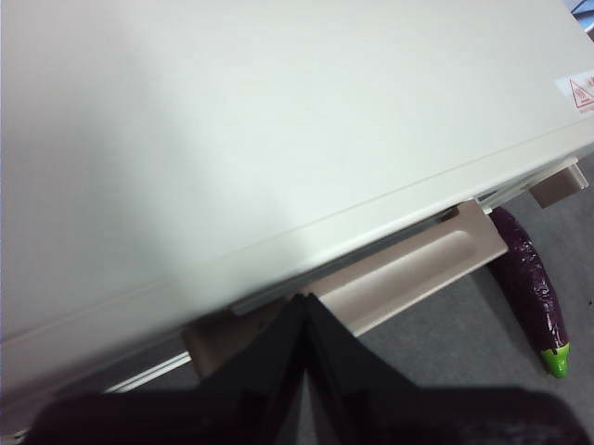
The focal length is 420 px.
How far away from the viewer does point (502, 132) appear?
18.9cm

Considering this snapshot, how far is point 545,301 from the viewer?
0.392 metres

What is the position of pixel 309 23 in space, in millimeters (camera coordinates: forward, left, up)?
(176, -2, 83)

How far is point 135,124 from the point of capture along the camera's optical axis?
134 millimetres

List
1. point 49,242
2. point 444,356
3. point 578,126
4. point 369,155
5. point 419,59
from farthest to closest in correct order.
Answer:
1. point 444,356
2. point 578,126
3. point 419,59
4. point 369,155
5. point 49,242

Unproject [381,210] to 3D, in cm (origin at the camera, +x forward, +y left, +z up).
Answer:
(15.2, -2.8, 0.4)

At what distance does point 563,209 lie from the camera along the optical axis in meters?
0.509

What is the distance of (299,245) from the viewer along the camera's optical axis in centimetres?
13.6

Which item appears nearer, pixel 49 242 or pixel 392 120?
pixel 49 242

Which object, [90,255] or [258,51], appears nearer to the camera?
[90,255]

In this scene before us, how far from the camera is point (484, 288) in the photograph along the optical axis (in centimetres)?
42.0

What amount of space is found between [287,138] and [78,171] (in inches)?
2.64

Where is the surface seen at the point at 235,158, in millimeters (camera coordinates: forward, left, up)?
(140, 23, 21)

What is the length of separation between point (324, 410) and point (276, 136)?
0.092m

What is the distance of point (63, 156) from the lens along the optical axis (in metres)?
0.123

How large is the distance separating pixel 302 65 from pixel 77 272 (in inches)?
4.30

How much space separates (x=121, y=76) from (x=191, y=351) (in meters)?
0.091

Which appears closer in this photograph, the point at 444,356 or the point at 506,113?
the point at 506,113

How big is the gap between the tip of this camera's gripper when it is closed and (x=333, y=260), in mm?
28

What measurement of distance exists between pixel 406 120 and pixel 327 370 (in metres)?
0.119

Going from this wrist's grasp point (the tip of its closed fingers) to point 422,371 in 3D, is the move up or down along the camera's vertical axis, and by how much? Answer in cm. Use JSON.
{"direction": "down", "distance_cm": 9.6}

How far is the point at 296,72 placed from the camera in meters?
0.163

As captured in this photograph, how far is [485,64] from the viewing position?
20.5cm

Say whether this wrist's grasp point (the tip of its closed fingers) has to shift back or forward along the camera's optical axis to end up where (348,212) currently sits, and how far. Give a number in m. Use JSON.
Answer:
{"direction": "forward", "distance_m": 0.024}

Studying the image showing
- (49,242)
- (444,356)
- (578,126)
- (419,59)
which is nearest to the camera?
(49,242)

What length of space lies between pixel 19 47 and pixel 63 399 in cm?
10.9

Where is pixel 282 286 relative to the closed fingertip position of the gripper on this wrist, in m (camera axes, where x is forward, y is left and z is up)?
(0.013, 0.008, 0.009)
